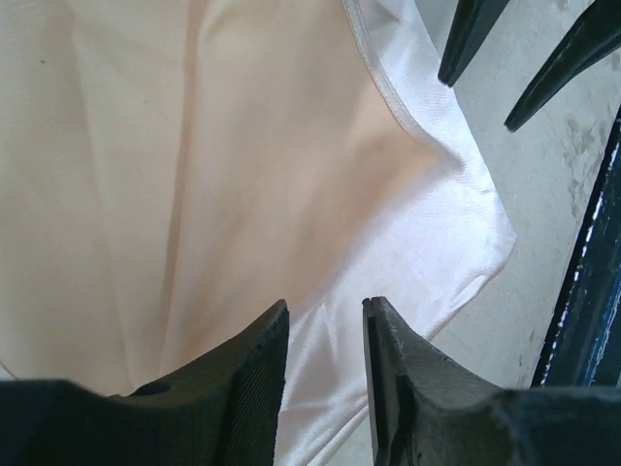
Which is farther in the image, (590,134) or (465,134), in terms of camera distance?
(590,134)

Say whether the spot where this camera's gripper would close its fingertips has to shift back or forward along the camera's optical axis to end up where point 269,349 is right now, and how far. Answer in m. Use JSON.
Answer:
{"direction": "back", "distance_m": 0.042}

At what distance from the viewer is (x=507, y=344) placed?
0.286m

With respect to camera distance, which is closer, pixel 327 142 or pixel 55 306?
pixel 55 306

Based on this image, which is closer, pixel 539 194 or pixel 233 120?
pixel 233 120

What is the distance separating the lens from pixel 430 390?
7.1 cm

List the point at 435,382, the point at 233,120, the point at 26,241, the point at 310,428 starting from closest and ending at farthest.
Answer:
the point at 435,382, the point at 26,241, the point at 233,120, the point at 310,428

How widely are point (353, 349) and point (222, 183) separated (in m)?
0.113

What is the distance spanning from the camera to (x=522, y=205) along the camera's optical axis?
27.3 cm

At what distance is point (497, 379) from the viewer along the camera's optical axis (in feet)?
0.939

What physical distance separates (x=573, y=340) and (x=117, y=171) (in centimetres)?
34.3

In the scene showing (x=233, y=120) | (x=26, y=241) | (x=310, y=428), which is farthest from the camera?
(x=310, y=428)

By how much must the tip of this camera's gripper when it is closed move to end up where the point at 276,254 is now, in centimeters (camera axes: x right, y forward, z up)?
(-2.4, 5.1, 1.6)

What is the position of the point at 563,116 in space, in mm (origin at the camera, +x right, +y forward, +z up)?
(180, 279, 84)

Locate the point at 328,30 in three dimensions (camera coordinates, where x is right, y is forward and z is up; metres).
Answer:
(0.009, 0.195, 0.094)

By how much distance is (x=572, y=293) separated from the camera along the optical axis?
12.21 inches

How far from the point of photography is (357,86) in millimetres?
204

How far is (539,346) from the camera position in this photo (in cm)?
30.4

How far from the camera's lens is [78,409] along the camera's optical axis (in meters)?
0.042

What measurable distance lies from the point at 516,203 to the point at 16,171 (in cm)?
26.7

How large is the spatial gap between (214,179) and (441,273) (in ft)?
0.460

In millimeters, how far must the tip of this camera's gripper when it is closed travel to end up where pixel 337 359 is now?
85

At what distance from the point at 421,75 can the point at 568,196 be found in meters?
0.165

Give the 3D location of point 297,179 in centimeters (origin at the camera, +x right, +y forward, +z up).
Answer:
(-0.6, 19.8, 2.5)

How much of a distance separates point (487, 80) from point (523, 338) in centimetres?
18.5

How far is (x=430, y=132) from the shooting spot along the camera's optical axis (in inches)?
8.87

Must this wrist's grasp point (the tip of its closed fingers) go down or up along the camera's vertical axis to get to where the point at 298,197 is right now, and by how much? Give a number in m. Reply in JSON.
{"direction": "up", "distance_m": 0.043}
